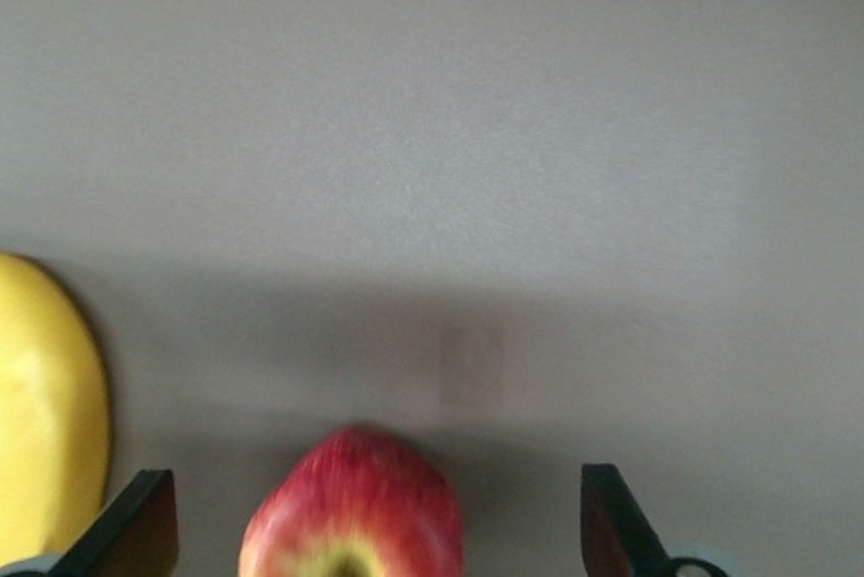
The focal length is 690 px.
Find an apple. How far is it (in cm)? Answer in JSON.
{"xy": [352, 556], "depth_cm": 21.3}
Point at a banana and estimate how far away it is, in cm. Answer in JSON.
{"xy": [16, 338], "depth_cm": 23.8}
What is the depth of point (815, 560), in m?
0.245
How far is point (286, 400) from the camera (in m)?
0.253
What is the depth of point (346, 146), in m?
0.251
